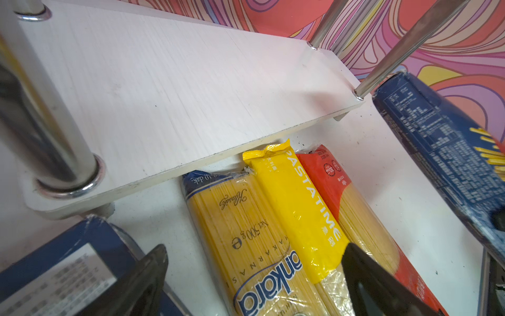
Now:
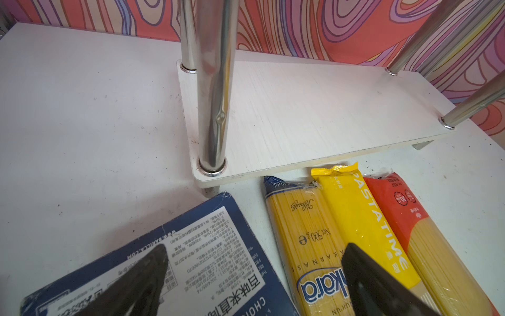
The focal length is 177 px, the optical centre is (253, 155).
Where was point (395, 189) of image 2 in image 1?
[324, 161]
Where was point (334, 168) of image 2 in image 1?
[267, 148]
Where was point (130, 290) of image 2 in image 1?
on the gripper
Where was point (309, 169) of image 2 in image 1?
[240, 154]
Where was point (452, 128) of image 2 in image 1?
[362, 99]
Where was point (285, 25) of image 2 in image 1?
out of view
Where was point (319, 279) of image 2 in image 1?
[259, 285]
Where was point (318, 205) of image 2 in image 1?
[253, 194]
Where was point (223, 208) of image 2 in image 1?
[87, 247]
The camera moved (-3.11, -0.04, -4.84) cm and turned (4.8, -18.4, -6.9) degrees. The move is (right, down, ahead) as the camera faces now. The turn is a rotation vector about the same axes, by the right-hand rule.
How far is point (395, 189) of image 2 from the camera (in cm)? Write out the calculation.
Same point in image 1: (324, 161)
Lens distortion: small
Corrected for the turn = (324, 161) rotated by (-4.8, 18.4, 6.9) degrees = (401, 193)
Disparity in x = 401 - 395 = 6 px, too small to triangulate
Depth by eye ~ 28.3 cm
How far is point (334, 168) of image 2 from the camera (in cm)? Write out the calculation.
Same point in image 1: (267, 148)
Lens distortion: small
Corrected for the turn = (267, 148) rotated by (-4.8, 18.4, 6.9) degrees = (328, 168)
Disparity in x = 328 - 334 = -6 px, too small to triangulate
Depth by eye ~ 28.5 cm
